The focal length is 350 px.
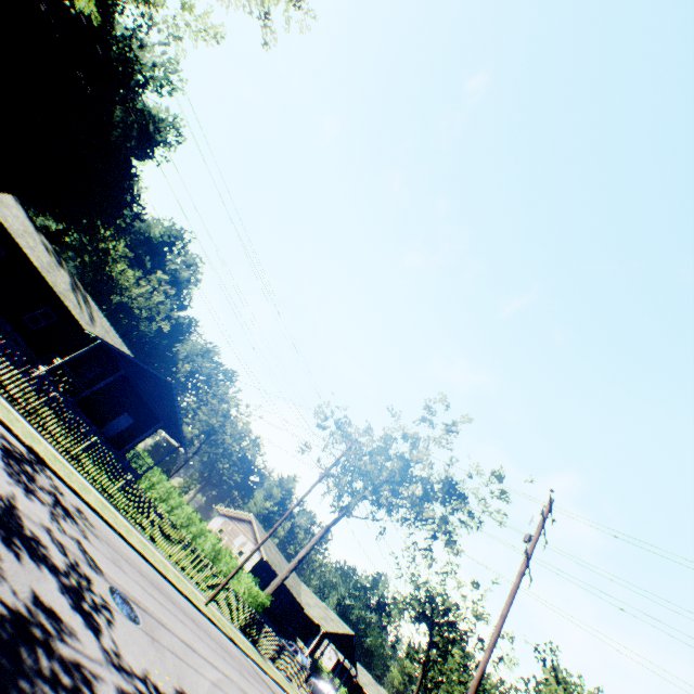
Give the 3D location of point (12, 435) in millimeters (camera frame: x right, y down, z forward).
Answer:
(-9995, 2640, 10367)

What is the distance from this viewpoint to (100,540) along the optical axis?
10156 millimetres

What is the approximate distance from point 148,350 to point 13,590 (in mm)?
69203

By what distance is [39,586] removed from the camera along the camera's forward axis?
17.9 feet

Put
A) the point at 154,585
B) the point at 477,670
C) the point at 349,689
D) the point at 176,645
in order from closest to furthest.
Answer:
the point at 176,645
the point at 477,670
the point at 154,585
the point at 349,689

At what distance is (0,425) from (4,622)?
8.41 m

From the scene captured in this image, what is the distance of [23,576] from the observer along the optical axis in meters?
5.25

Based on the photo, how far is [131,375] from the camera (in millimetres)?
25047

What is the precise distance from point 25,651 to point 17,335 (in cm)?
2804

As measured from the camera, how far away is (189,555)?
1850 cm

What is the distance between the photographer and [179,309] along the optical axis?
77.1 metres

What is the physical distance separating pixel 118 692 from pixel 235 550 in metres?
39.6

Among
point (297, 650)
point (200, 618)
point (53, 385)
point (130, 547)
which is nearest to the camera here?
point (130, 547)

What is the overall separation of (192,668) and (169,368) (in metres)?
73.0

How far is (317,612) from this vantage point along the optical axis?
1640 inches

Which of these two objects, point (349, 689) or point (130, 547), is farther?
point (349, 689)

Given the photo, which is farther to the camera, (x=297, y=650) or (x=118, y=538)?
(x=297, y=650)

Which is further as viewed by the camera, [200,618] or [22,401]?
[200,618]

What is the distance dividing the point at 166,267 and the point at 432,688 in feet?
284

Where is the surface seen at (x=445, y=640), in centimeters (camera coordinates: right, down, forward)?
(1226, 3664, 4334)

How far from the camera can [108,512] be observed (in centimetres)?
1341

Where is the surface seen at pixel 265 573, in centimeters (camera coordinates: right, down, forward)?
(-904, 2496, 3831)

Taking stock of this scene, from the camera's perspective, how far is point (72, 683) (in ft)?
14.5
